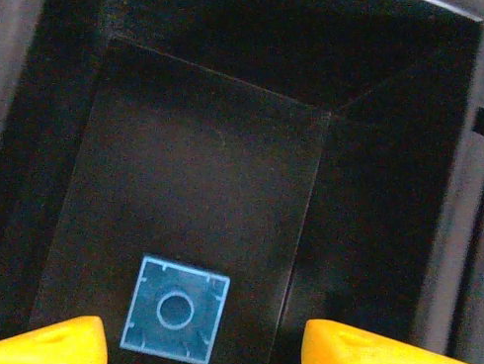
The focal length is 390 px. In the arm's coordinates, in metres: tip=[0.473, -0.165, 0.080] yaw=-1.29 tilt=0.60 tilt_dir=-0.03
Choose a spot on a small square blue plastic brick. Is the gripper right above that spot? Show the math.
Small square blue plastic brick: pixel (177, 305)
Going straight down, the gripper lands at: (181, 309)
Error right in the picture ≈ -0.002 m
Error up in the picture ≈ 0.002 m
Picture right, in the arm's axes = (cos(yaw), sin(yaw)) = (cos(-1.29), sin(-1.29)) = (0.277, -0.961)
Picture up, in the arm's axes = (-sin(yaw), cos(yaw)) = (0.961, 0.277)
Move = error right × picture right + error up × picture up = -0.002 × (0.277, -0.961) + 0.002 × (0.961, 0.277) = (0.001, 0.002) m
Goal = tip + move = (0.473, -0.165) + (0.001, 0.002) = (0.474, -0.163) m
Distance to move = √(0.001² + 0.002²) = 0.002 m
Lined up (within 0.02 m)? 0.002 < 0.02, so yes
